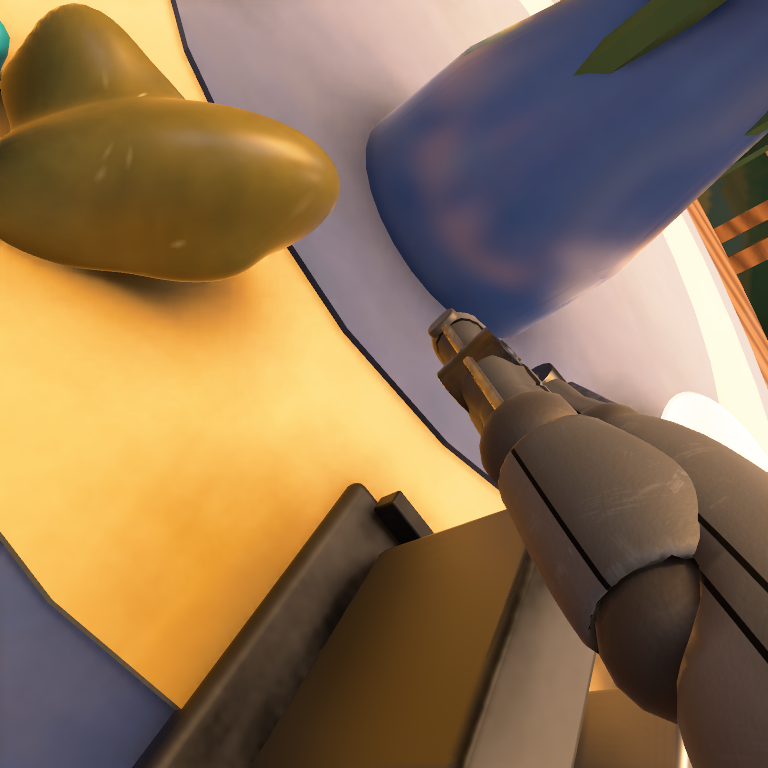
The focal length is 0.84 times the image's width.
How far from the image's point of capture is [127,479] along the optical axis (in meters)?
0.169

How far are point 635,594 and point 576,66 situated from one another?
23.3 cm

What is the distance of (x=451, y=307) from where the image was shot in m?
0.307

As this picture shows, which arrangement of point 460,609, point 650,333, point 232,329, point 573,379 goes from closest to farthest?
point 460,609 → point 232,329 → point 573,379 → point 650,333

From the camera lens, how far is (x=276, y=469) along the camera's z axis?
0.204m

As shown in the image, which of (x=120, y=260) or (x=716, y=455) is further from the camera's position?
(x=120, y=260)

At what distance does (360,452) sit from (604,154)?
149 millimetres

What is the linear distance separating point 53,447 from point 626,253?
0.243 metres

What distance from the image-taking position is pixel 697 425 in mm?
423

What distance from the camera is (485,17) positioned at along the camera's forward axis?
0.539 m

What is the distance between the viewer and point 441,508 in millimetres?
253

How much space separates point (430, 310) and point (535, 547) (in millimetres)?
216

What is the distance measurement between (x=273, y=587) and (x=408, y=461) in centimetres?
8.1

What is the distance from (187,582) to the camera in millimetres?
169

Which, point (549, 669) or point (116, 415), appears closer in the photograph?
point (549, 669)

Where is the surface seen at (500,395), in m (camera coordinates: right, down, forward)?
(0.021, 0.002, 0.117)

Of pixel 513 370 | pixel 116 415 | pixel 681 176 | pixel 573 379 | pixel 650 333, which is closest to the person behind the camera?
pixel 513 370

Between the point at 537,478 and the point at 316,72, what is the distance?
0.278 m

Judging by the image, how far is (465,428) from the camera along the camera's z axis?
0.920ft

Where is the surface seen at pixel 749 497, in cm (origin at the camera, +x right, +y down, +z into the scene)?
(4.4, 1.4, 7.9)

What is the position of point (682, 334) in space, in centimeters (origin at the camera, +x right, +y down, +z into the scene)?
(26.3, -4.4, 57.5)

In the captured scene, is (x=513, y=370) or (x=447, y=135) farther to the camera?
(x=447, y=135)

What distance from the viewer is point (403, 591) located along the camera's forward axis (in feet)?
0.586
